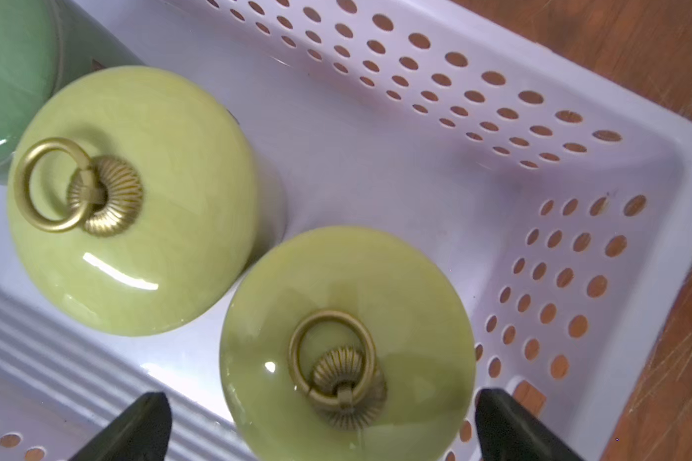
Q: hand lined up w/ the tea canister seen at <345, 290> to within 4.2 centimeters? Answer in JSON.
A: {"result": true}
Q: Estimate the camera's range to the tea canister seen at <345, 290>. I need it in centimeters. Answer in JSON.
A: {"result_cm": 9.9}
